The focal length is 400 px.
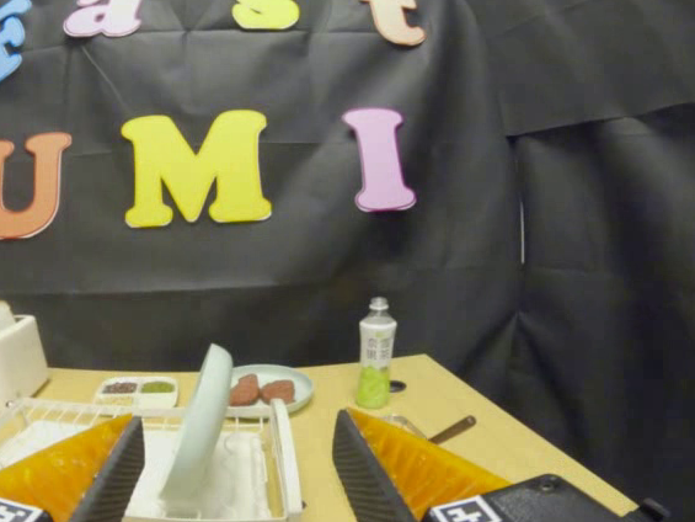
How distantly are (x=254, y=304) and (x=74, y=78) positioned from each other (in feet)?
2.68

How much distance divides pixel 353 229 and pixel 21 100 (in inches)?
37.59

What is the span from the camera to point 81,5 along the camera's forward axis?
0.68 metres

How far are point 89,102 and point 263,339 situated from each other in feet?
2.66

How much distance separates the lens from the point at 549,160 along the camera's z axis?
961mm

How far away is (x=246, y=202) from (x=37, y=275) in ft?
1.84

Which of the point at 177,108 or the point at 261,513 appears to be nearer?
the point at 261,513

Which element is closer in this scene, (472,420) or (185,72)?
(472,420)

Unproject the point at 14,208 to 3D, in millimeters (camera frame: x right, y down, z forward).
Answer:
(-792, -153, 702)

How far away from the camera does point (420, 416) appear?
0.59m

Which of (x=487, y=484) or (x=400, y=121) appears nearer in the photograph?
(x=487, y=484)

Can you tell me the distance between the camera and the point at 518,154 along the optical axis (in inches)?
41.82

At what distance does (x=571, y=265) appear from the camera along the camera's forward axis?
925 mm

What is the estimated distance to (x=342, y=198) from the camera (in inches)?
37.62

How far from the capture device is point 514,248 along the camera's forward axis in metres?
1.08

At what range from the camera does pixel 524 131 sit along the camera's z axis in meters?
1.00

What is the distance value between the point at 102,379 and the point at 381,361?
0.56 meters

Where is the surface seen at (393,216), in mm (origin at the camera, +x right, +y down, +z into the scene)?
(119, -128, 1000)

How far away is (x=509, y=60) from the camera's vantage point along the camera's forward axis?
0.97 meters

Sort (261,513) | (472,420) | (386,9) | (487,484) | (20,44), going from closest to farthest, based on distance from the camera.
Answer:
(487,484)
(261,513)
(472,420)
(20,44)
(386,9)

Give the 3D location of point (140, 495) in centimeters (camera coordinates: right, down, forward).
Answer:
(-21.2, 31.5, 33.1)

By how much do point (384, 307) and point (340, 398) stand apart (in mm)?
209

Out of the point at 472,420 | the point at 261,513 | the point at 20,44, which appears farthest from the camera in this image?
the point at 20,44
